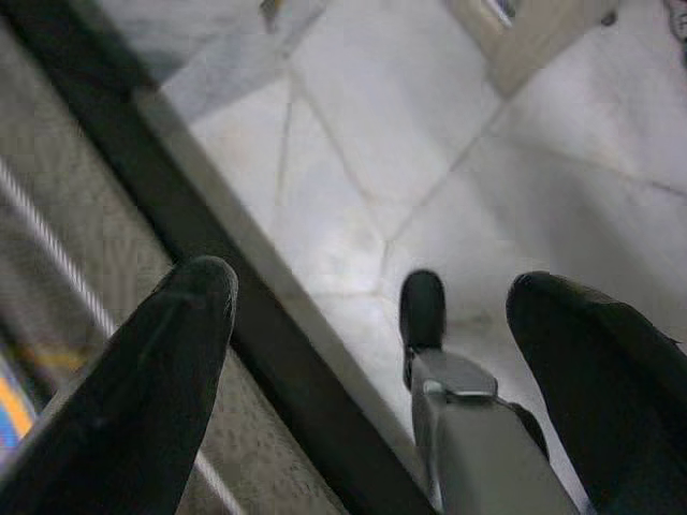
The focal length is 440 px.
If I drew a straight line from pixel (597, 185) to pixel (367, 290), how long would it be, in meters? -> 0.362 metres
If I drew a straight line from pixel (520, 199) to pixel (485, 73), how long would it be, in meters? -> 0.187 metres
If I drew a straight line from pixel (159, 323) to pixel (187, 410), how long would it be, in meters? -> 0.018 metres
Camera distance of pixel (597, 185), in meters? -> 0.615 metres
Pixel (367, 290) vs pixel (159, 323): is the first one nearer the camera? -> no
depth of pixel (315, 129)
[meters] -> 0.670 metres
